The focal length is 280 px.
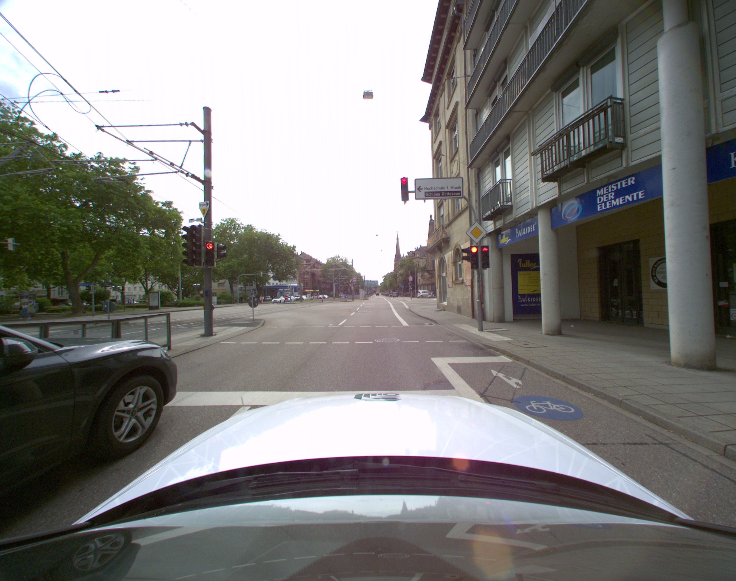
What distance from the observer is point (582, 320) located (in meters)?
11.4

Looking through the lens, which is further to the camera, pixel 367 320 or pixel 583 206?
pixel 367 320

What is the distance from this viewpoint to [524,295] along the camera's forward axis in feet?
40.1

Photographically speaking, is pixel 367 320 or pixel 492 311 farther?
pixel 367 320

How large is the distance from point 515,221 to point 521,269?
2.39 metres

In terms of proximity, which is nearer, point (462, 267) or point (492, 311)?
point (492, 311)

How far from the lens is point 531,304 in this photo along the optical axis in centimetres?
1222

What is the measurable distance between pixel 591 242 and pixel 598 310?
2.75m

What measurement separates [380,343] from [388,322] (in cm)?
560

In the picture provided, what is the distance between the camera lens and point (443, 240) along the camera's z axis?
1762cm

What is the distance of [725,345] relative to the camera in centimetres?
608

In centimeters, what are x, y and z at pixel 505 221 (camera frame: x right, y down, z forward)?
(508, -256, 1055)

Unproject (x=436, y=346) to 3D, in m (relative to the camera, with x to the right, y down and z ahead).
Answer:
(1.71, 1.53, 7.40)

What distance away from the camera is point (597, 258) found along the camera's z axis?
11.1 metres

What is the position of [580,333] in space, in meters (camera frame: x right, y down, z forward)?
(6.30, 1.33, 8.36)

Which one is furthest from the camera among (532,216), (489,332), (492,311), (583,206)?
(492,311)

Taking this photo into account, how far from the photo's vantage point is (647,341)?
6764 millimetres

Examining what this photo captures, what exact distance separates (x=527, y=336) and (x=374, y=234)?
30572 millimetres

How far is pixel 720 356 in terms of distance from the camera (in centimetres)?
520

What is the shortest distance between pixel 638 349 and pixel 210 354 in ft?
31.9

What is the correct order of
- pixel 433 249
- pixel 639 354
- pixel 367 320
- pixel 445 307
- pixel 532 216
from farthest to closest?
pixel 433 249
pixel 445 307
pixel 367 320
pixel 532 216
pixel 639 354

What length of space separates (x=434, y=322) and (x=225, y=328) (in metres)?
9.48

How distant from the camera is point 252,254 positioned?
7669cm
